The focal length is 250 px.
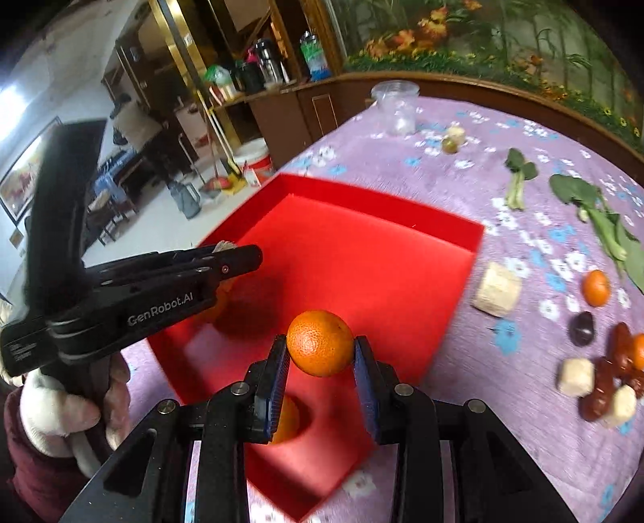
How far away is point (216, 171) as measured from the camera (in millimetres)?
2007

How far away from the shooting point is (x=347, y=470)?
0.115 meters

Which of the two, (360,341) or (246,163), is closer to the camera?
(360,341)

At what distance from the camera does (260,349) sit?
0.598ft

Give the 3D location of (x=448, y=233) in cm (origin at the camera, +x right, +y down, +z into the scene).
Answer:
(11.1, -3.7, 18.9)

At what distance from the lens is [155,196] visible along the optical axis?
272.1 centimetres

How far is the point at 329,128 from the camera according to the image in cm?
127.1

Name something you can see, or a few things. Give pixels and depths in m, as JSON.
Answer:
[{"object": "tangerine", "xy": [319, 342], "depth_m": 0.105}, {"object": "table", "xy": [442, 193], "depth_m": 0.236}, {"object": "loose cane chunk", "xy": [497, 290], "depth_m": 0.133}]

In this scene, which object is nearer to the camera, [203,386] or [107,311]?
[107,311]

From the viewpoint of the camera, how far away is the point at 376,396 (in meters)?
0.077

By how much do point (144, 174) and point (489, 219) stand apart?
162.41 inches

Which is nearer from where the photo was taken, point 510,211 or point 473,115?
point 510,211

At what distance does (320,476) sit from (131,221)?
3560mm

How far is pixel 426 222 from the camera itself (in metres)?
0.197

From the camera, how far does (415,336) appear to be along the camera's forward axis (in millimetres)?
158

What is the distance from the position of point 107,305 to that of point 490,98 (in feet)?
4.262

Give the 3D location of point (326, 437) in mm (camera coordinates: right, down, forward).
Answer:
(5, 101, 132)

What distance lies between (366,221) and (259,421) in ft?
0.677
